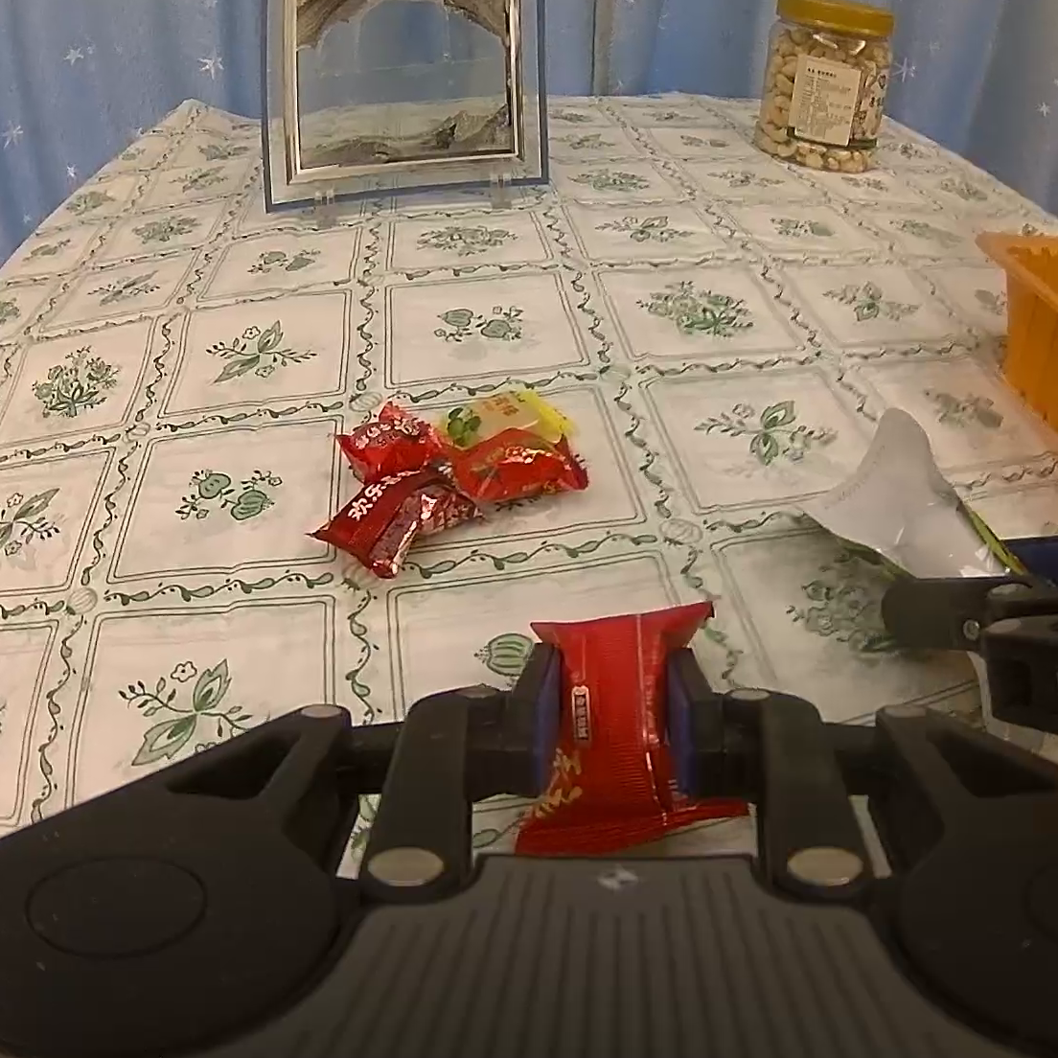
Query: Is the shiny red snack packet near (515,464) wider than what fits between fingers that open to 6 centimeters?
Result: Nope
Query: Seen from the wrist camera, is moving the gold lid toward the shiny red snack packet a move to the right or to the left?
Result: left
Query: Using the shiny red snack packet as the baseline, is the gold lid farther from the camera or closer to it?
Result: farther
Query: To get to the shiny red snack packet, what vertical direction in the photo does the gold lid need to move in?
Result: down
